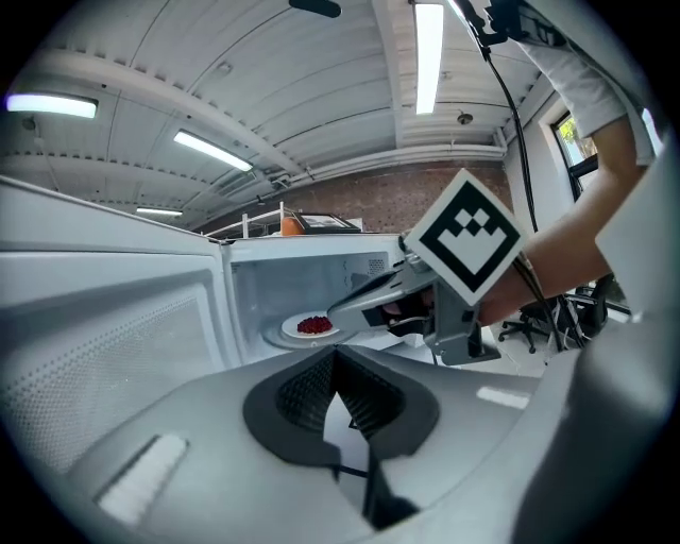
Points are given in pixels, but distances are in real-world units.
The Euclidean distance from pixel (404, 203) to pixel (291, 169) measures 7ft.
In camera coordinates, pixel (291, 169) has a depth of 9ft.
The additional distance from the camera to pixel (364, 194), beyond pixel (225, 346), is 8ft.
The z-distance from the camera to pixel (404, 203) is 8ft.
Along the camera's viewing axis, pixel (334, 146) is 7ft out.
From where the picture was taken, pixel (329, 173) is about 8ft away.
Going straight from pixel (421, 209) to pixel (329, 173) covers 6ft.
